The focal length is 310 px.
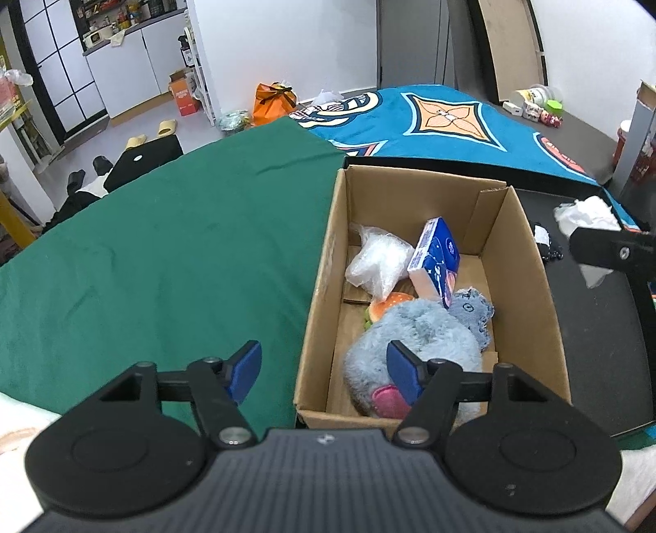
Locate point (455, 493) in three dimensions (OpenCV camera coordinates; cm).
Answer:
(2.3, 3.9, 4.0)

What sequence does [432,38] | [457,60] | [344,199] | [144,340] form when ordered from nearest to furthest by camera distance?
[344,199] → [144,340] → [457,60] → [432,38]

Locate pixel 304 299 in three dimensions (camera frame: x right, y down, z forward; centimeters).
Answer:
(-1.9, 2.6, 29.5)

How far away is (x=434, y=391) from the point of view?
7.7 centimetres

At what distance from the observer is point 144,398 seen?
6.8 centimetres

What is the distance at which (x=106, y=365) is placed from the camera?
0.868ft

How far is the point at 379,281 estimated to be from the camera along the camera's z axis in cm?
23.7

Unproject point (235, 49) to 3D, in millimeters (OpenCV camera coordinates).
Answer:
(-404, -1013, 1073)

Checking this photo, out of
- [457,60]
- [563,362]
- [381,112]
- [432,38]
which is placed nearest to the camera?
[563,362]

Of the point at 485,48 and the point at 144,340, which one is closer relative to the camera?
the point at 144,340

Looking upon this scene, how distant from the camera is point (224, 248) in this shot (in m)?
0.35

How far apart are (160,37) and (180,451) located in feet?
8.65

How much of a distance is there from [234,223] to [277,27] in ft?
4.20

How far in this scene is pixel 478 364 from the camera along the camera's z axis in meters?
0.16

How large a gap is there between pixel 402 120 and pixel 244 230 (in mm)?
353

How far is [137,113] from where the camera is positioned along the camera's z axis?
190.6 cm

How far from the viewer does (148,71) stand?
5.599ft

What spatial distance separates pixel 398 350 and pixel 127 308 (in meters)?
0.32

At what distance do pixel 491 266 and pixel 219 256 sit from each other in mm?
292

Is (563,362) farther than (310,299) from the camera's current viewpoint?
No

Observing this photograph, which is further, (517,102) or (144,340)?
(517,102)

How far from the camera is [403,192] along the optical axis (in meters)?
0.25

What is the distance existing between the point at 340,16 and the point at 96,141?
2050 mm
